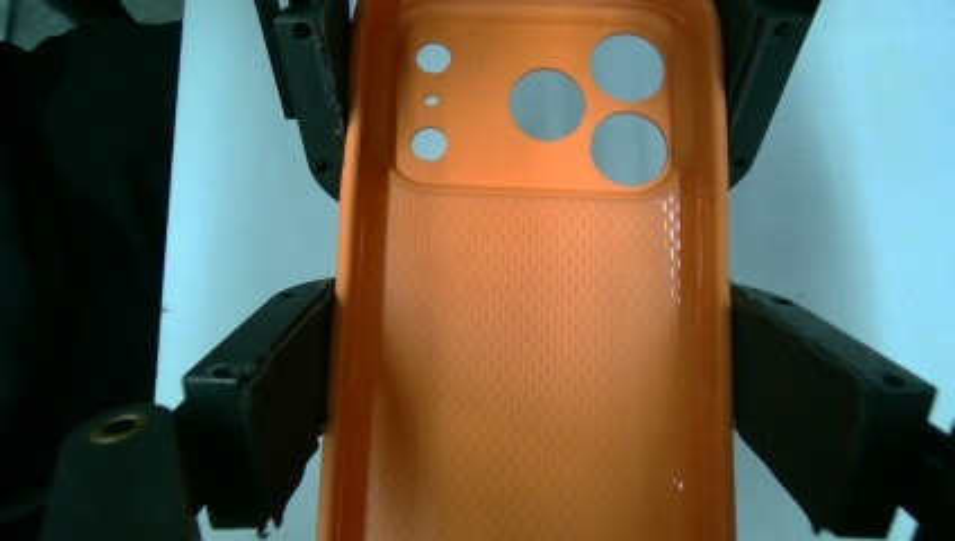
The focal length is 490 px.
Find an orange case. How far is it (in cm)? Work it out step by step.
Position in the image: (532, 424)
Edge pixels: (338, 270), (724, 270)
Span in pixels = 724 − 338 = 386 px
Actual span ≈ 6.8 cm
Depth = focal length × actual span / span in pixels = 490 × 6.8 / 386 = 8.6 cm
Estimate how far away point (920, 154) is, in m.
0.203
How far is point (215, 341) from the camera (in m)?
0.197
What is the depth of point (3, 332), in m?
0.252
